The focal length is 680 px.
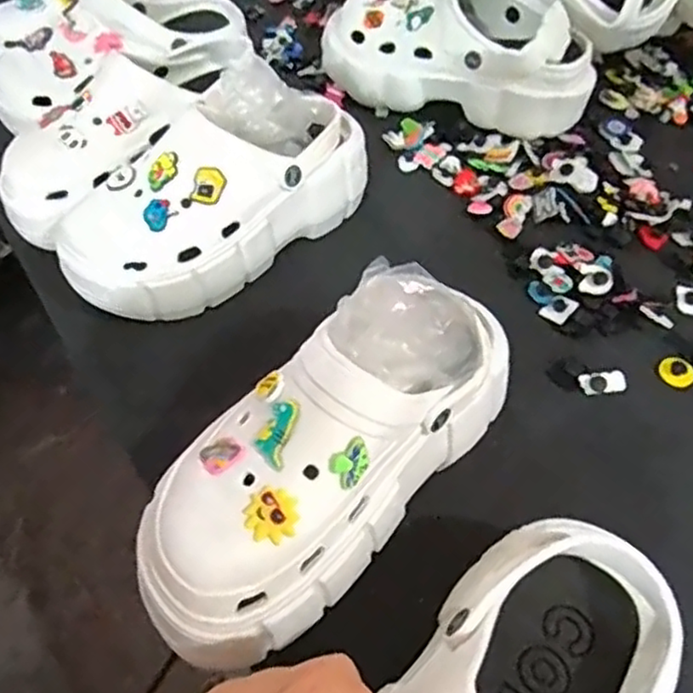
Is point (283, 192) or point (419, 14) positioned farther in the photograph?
point (419, 14)

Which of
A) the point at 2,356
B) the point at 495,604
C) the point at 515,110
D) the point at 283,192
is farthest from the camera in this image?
the point at 2,356

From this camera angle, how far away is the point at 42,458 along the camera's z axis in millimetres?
1340

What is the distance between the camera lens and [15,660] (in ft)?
3.718

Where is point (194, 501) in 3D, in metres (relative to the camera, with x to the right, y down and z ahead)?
(-0.079, 0.080, 0.348)

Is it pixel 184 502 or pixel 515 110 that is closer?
pixel 184 502

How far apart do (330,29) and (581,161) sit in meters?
0.289

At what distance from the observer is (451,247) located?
57.7 centimetres

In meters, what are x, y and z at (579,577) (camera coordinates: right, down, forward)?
(0.117, 0.117, 0.348)

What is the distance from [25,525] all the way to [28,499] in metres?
0.051

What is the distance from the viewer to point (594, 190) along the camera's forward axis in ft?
2.004

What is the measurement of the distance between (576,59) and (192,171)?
354 millimetres

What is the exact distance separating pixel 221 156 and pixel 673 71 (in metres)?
0.504

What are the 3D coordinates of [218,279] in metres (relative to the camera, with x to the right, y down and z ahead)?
(-0.098, -0.051, 0.517)

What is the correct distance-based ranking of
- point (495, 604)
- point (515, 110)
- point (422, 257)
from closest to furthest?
point (495, 604) < point (422, 257) < point (515, 110)

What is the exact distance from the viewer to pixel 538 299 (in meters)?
0.543

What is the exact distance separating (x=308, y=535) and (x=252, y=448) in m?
0.053

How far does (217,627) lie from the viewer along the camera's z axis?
330 millimetres

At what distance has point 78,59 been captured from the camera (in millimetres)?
619

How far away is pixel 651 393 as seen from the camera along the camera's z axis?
0.492 meters

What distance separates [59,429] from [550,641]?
124.6cm

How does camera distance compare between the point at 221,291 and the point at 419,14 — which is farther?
the point at 419,14

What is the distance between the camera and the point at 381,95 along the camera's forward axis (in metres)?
0.670
